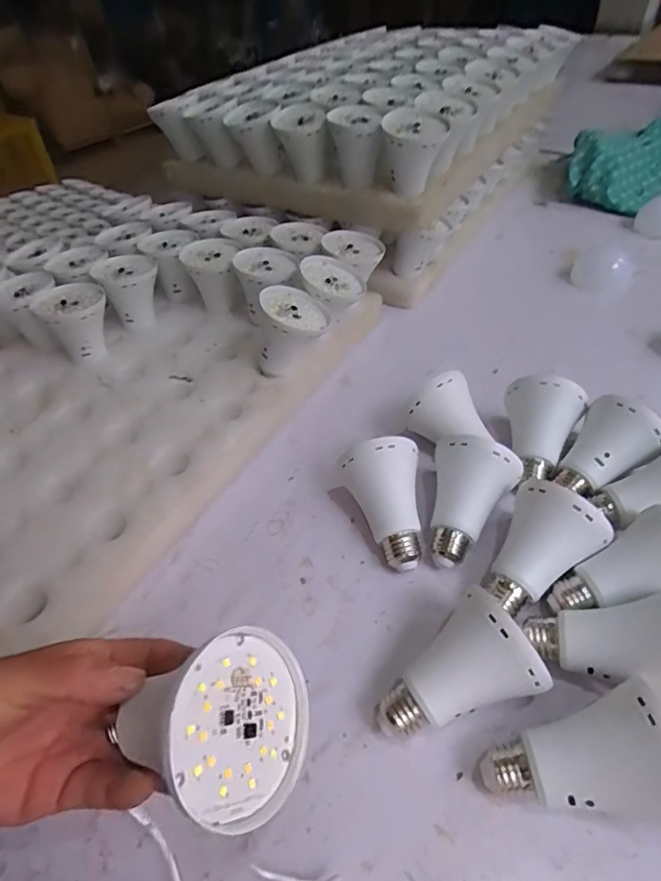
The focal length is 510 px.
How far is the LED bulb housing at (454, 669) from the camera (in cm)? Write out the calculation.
Endpoints: (494, 596), (385, 735)
Actual size ~ 9.7 cm
Size in pixels = sqrt((494 - 385)**2 + (735 - 596)**2) = 177 px
Distance from the camera = focal length * actual size / size in pixels = 510 * 9.7 / 177 = 27.9 cm
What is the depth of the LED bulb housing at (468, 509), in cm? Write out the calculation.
Endpoints: (458, 435), (451, 567)
Actual size ~ 9.5 cm
Size in pixels = sqrt((458 - 451)**2 + (567 - 435)**2) = 132 px
Distance from the camera = focal length * actual size / size in pixels = 510 * 9.5 / 132 = 36.7 cm
